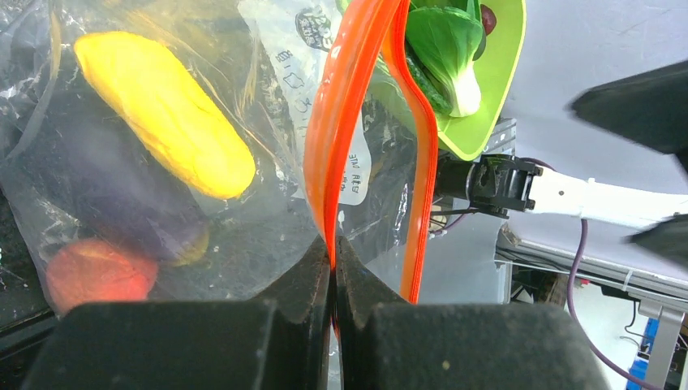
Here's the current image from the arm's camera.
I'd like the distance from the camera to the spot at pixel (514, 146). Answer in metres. Approximately 0.777 m
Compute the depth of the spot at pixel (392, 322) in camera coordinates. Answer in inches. Approximately 1.3 in
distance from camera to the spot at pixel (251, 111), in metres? Approximately 0.344 m
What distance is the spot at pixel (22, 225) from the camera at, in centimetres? Approximately 24.1 cm
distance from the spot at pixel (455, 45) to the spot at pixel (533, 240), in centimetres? Approximately 58.0 cm
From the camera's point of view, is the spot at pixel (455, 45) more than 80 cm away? Nope
